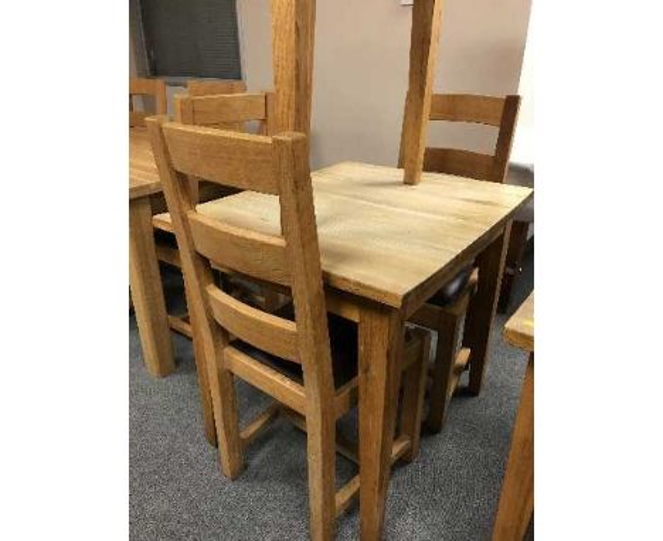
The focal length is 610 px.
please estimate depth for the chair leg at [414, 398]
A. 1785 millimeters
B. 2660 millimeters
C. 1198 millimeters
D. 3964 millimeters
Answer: A
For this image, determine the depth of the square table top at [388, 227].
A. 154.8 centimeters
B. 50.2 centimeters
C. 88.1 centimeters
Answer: A
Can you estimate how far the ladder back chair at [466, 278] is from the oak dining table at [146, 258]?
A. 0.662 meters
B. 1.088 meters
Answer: B
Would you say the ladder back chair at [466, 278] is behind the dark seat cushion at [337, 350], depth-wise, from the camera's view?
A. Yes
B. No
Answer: A
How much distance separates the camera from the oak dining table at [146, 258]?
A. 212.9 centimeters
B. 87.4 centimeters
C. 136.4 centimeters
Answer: A
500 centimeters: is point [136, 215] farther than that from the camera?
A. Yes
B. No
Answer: B
